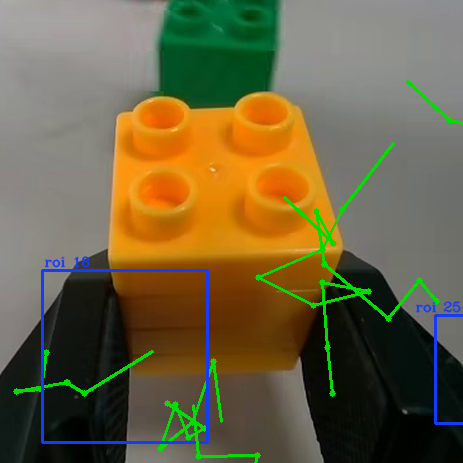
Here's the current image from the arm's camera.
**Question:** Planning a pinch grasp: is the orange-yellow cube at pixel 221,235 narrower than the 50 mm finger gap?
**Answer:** Yep

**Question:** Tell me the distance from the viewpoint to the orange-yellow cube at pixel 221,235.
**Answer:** 73 mm

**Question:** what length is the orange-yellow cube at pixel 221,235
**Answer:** 49 mm

